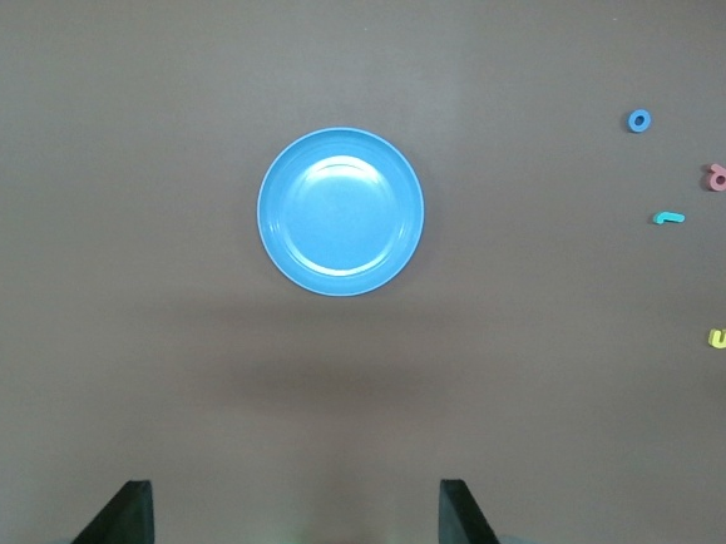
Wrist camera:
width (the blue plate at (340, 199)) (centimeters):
20
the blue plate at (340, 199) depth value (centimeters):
59
